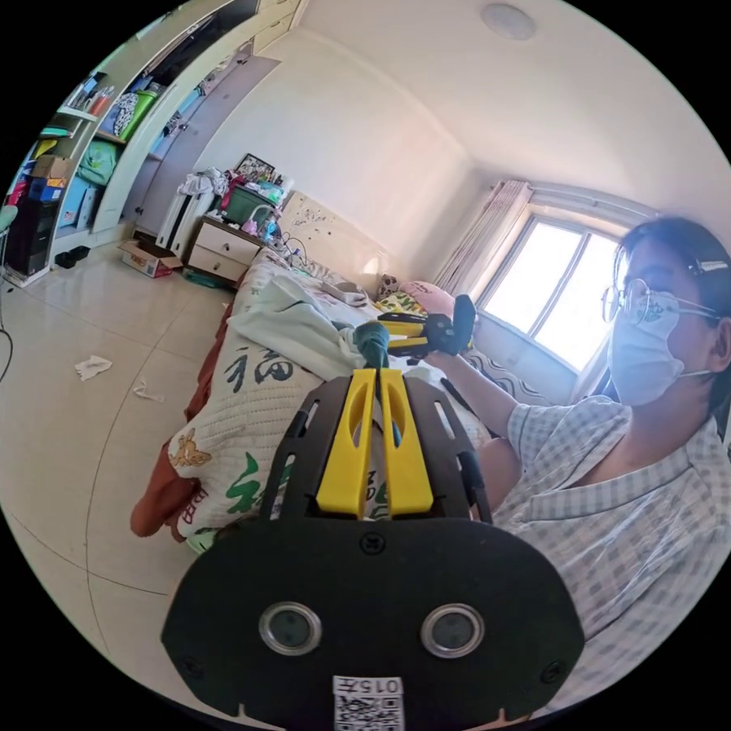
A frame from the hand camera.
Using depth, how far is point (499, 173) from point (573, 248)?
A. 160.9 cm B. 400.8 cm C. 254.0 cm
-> A
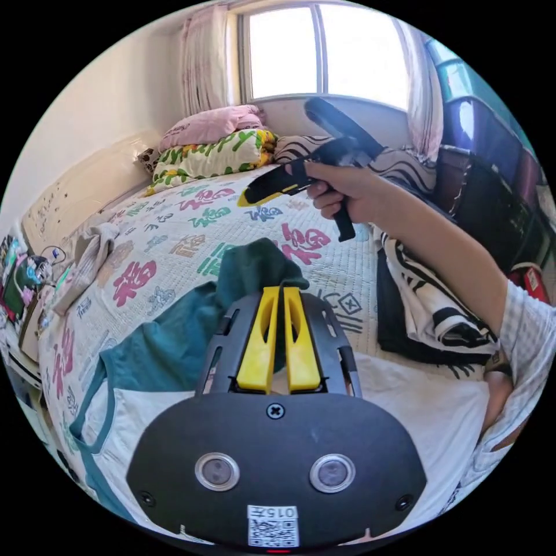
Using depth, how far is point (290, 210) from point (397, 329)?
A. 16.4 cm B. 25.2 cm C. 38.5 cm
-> C
